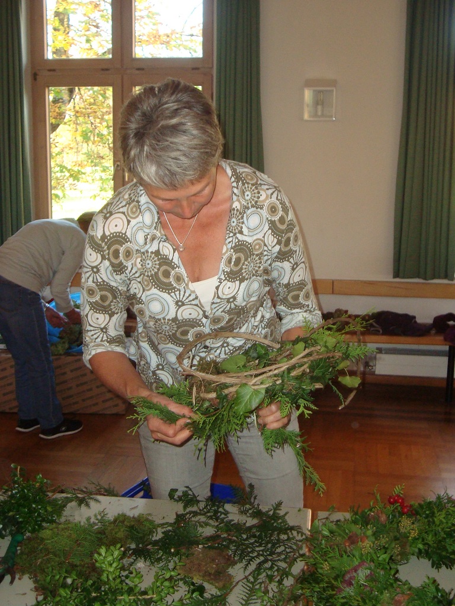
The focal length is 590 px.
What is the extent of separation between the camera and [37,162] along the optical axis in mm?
5586

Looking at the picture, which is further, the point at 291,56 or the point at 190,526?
the point at 291,56

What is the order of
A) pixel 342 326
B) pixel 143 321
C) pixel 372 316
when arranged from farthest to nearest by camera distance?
pixel 372 316 → pixel 342 326 → pixel 143 321

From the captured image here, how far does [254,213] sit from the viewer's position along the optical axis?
4.76 feet

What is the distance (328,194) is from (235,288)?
376 centimetres

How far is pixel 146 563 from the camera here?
3.71 ft

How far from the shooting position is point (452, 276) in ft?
15.7

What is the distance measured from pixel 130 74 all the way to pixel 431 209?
287 cm

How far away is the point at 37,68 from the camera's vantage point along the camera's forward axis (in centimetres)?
541

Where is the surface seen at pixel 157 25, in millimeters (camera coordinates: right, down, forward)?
(-620, -2457, 5180)

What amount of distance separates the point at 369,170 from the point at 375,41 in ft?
3.33

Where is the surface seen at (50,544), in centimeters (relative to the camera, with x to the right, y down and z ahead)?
(-35, 47, 114)

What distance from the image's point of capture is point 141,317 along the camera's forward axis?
150 cm

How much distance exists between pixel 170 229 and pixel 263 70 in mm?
3911

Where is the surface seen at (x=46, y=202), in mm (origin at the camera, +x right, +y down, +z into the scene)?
(-1742, -966, 5645)

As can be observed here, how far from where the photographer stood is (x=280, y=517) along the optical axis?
121cm

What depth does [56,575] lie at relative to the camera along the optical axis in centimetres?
103

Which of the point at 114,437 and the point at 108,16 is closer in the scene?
the point at 114,437

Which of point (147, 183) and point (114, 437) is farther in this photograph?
point (114, 437)

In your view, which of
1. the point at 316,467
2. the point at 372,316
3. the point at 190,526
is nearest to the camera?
the point at 190,526

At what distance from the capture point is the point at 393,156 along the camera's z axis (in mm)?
4840

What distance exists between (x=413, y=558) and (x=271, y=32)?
4607 millimetres

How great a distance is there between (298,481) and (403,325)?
3228 mm
